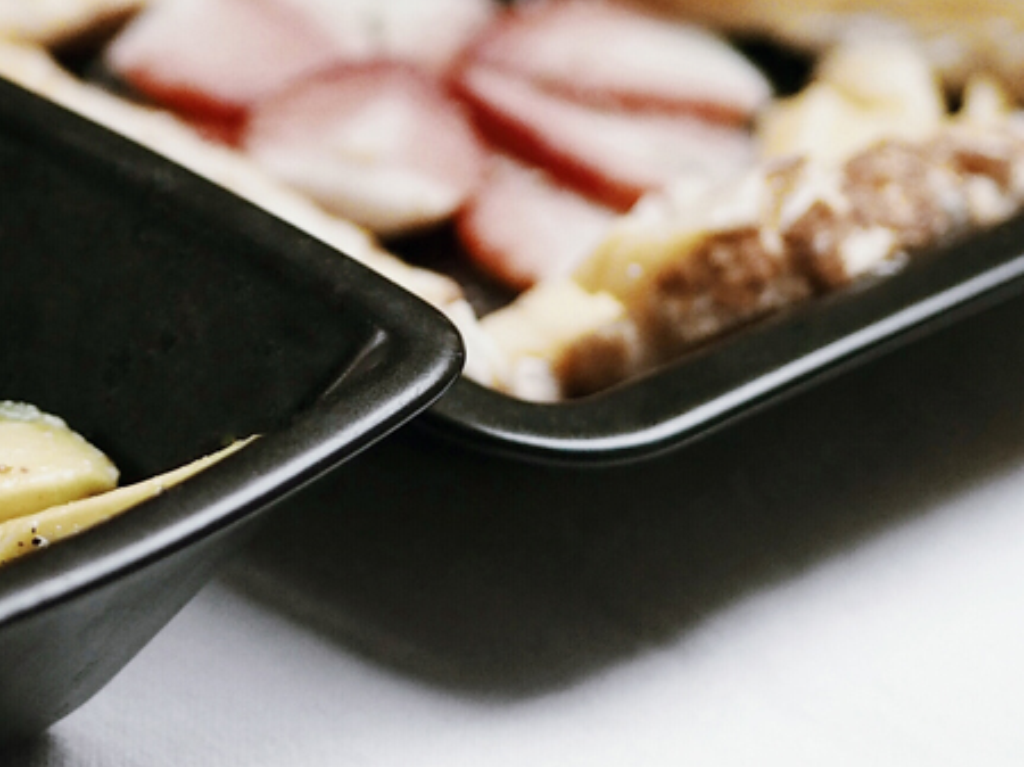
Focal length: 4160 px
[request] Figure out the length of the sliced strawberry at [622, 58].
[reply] 3.5 centimetres
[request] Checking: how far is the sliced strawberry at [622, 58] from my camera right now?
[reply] 50.6 centimetres
